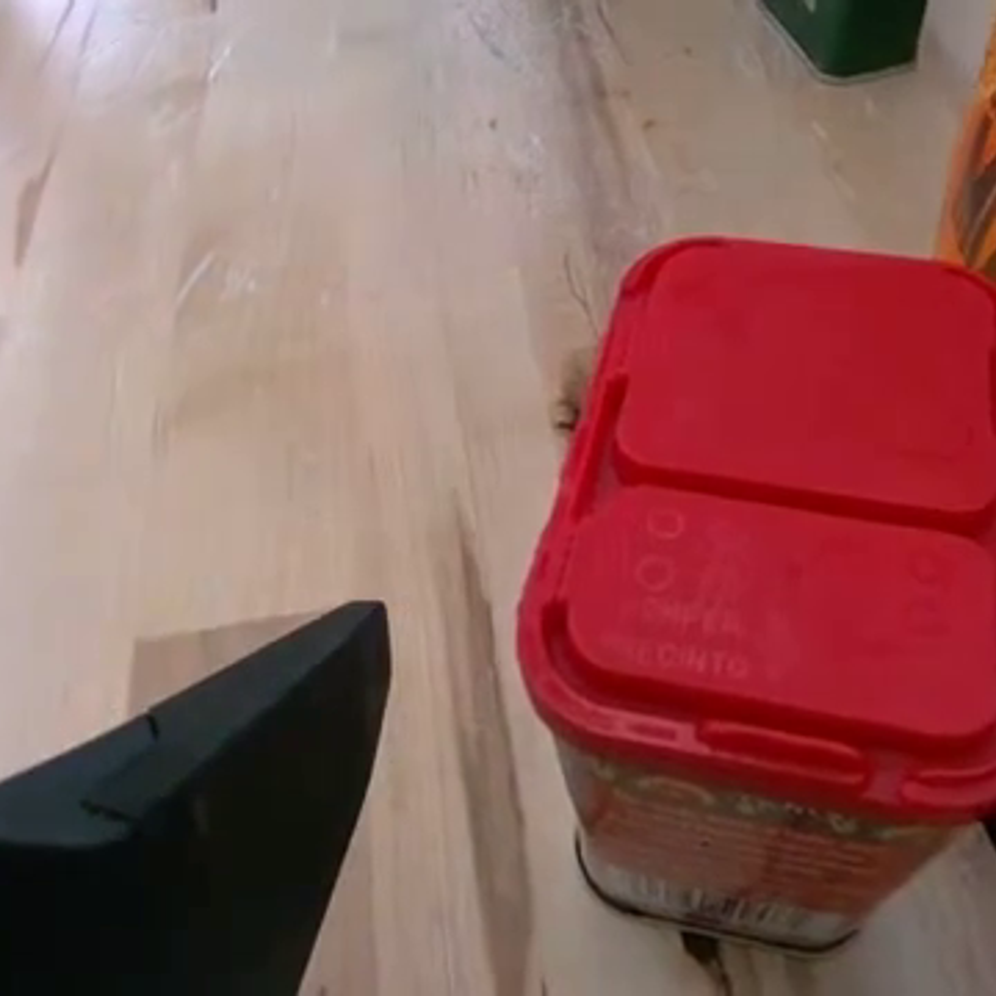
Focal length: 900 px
Say how far the tool tip is from the red lid at (787, 640).
a. 2.8 in b. 1.3 in
b.
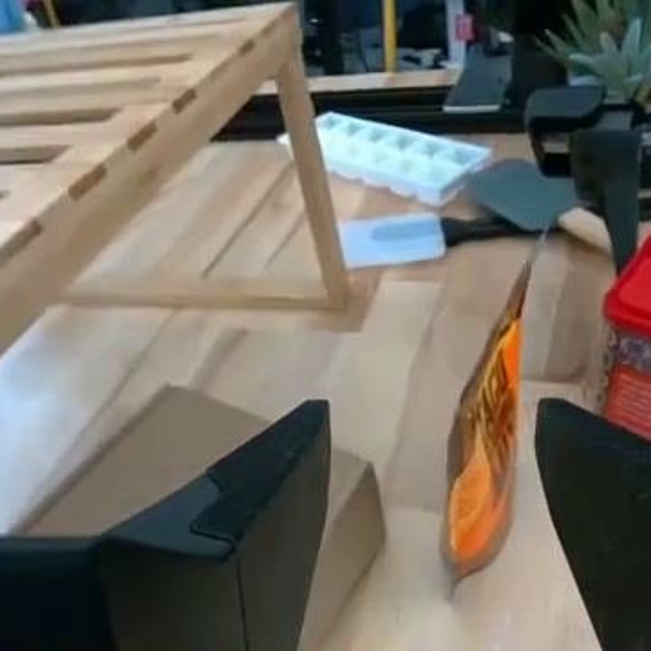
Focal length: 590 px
Say how far the tool tip is from the white ice-cube tray at (416, 163).
a. 16.4 in b. 4.6 in c. 2.4 in d. 8.7 in
a.
